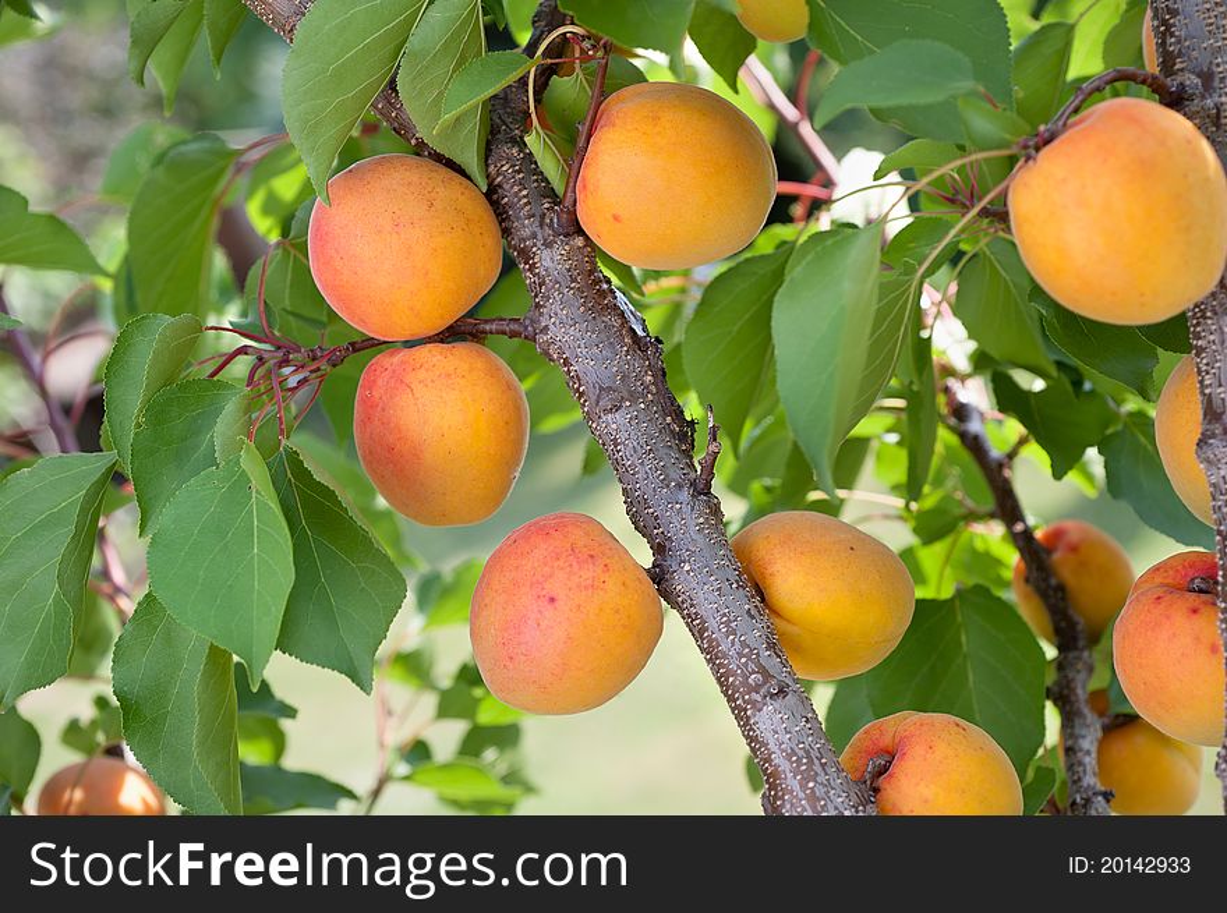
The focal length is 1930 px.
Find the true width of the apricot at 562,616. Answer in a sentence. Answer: To grasp the apricot at 562,616, the gripper must open about 4.9 cm.
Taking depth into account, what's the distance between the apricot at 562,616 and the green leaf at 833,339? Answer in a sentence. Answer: The estimated distance from the green leaf at 833,339 to the apricot at 562,616 is 10.8 cm.
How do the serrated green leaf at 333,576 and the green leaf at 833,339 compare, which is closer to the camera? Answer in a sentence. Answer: Between the green leaf at 833,339 and the serrated green leaf at 333,576, the nearer to the camera turns out to be the green leaf.
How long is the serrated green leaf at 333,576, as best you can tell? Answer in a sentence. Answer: The estimate for the length of the serrated green leaf at 333,576 is 7.0 cm.
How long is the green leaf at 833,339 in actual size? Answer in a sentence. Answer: The longest side of the green leaf at 833,339 is approximately 6.0 cm.
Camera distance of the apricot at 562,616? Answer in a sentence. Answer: The apricot at 562,616 appears at a camera distance of 49.8 cm.
